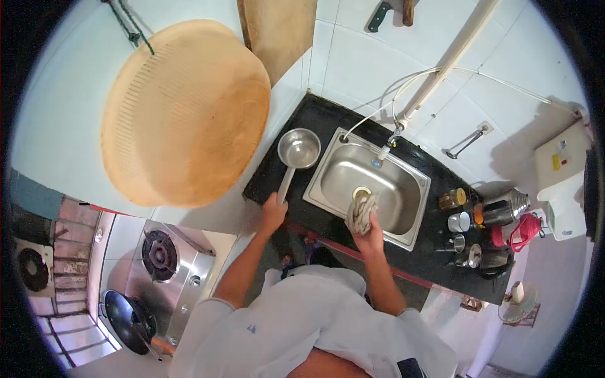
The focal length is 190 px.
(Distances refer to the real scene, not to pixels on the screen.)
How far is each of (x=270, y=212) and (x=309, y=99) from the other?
1.724 feet

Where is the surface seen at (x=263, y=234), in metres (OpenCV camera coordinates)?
(-0.114, 0.116, 0.517)

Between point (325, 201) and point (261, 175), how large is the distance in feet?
0.85

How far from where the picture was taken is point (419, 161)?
2.550 feet

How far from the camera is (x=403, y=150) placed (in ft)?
2.57

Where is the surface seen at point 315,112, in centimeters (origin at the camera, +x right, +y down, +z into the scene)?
(4.6, -34.4, 78.1)

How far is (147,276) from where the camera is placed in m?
0.57

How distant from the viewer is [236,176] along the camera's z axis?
312 millimetres

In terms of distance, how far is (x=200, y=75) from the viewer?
0.17 meters

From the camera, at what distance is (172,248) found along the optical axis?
629mm

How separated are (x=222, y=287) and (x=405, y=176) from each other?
2.942ft

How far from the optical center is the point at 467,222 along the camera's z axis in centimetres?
61.9

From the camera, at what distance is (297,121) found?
78.7 centimetres

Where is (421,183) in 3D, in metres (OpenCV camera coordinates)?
(0.526, -0.039, 0.756)

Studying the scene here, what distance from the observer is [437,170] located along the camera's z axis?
0.76 metres

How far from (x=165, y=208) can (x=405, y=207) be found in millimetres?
962
